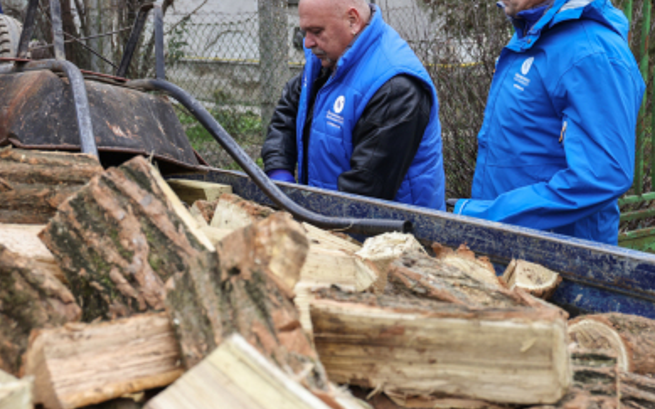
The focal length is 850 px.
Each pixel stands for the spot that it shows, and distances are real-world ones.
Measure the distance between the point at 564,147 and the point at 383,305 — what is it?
1289mm

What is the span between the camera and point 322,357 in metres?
1.58

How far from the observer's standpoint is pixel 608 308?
81.8 inches

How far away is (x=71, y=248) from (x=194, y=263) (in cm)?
36

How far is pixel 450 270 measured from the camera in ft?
6.80

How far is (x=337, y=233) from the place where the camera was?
2.67 metres

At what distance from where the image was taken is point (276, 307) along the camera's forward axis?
1462 millimetres

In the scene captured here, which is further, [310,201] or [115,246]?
[310,201]

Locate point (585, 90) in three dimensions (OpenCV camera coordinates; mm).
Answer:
(804, -357, 2631)

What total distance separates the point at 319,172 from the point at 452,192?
8.58ft

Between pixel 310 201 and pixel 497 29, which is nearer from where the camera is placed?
pixel 310 201

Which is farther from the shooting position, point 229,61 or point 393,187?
point 229,61

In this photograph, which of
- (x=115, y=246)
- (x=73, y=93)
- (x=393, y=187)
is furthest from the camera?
(x=393, y=187)

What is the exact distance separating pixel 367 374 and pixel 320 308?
0.15 metres

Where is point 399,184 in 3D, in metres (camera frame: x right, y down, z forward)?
(0.28, -0.08, 3.31)

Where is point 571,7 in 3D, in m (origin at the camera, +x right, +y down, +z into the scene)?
(0.79, -0.64, 2.72)

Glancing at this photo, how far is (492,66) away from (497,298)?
398 cm

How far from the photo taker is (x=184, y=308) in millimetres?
1491

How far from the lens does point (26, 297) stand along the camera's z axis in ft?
5.21

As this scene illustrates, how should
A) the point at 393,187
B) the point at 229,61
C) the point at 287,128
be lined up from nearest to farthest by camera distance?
the point at 393,187 → the point at 287,128 → the point at 229,61

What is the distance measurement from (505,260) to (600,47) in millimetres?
823

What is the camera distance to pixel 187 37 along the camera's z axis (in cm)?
1139

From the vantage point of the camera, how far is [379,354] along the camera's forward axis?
1568mm
